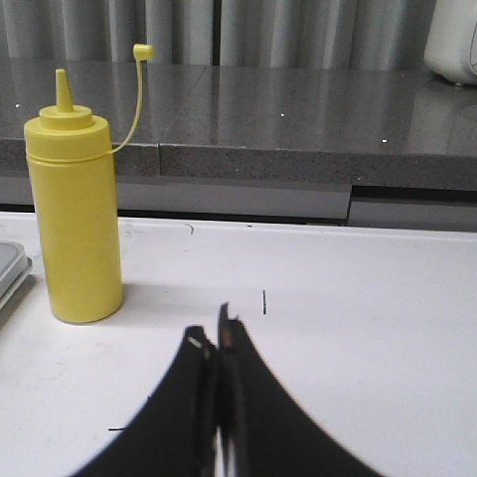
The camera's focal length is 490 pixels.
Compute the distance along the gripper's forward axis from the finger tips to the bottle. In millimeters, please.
243
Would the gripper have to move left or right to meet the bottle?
left
